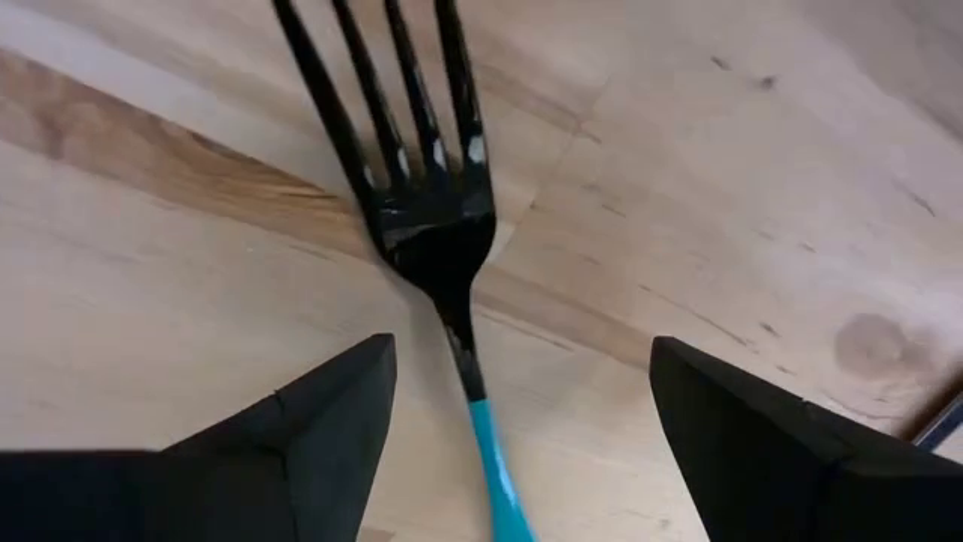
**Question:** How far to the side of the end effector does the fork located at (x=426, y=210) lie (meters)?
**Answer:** left: 0.021

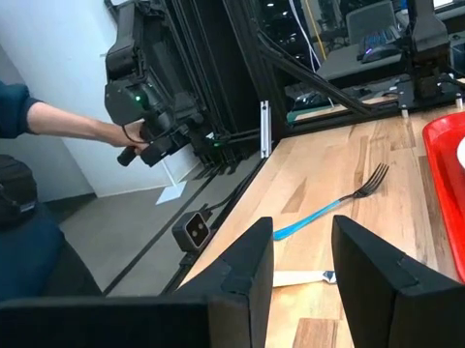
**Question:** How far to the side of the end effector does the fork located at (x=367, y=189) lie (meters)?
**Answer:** right: 0.138

